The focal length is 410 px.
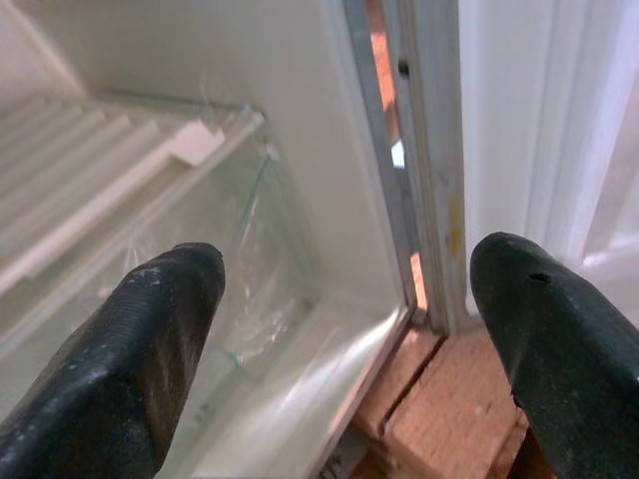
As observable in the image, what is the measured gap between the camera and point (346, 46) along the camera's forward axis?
21.6cm

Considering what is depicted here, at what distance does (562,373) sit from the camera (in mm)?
67

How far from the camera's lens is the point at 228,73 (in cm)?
27.3

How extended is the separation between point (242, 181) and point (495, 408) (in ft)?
0.963

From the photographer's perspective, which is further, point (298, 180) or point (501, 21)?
point (298, 180)

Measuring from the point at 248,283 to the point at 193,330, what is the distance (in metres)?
0.261

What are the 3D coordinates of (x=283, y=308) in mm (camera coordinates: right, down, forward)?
(-37, 67, 387)

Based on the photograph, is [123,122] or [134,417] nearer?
[134,417]

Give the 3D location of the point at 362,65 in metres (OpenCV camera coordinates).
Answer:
(0.022, -0.095, 0.222)

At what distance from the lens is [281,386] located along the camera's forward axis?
35.8 cm

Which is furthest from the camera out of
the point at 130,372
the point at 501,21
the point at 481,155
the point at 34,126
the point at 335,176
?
the point at 34,126

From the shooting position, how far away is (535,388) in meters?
0.076

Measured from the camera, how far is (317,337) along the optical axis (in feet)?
1.249

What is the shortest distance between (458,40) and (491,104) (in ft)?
0.114

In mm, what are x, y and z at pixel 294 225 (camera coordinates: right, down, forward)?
(-25, -12, 364)

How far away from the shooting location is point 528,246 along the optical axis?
0.269ft

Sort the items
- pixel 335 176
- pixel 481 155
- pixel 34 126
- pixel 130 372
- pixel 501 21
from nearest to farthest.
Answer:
1. pixel 130 372
2. pixel 501 21
3. pixel 481 155
4. pixel 335 176
5. pixel 34 126

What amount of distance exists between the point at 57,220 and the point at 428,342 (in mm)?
327

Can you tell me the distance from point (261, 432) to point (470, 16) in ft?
1.063

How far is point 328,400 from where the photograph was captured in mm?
342

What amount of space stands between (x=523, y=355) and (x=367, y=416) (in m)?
0.335

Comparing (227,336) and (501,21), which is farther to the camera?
(227,336)

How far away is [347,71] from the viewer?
0.228 meters
